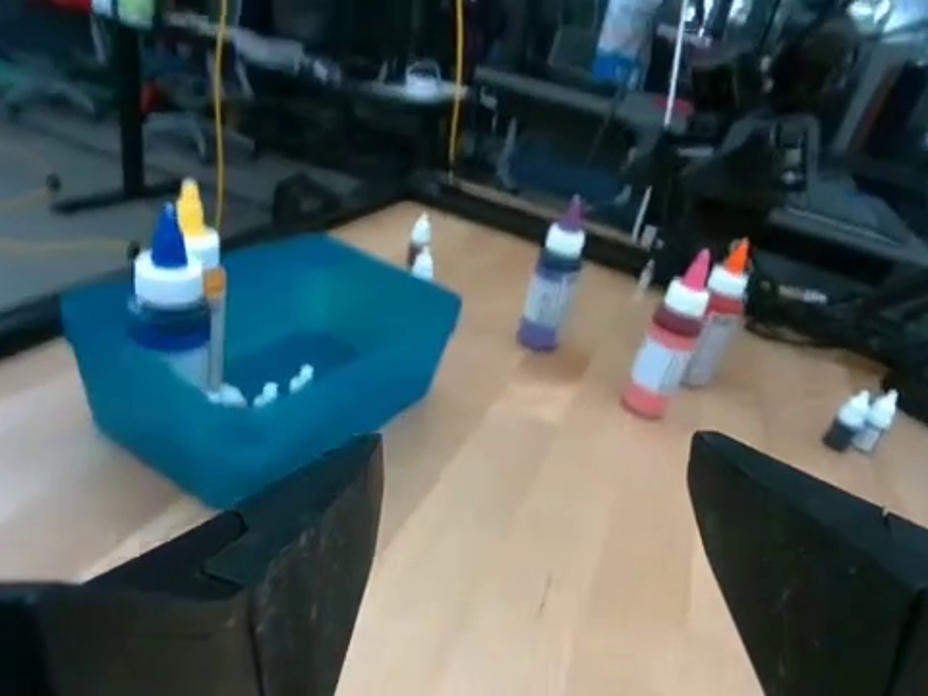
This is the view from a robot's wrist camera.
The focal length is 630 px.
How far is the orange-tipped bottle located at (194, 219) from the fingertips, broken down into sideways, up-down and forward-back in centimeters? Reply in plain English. The fingertips need to go 14.8 cm left, 1.5 cm up and 20.1 cm forward.
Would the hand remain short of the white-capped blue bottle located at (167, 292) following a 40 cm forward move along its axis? no
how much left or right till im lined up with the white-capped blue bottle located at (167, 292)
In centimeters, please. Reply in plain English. It's 14.8 cm left.
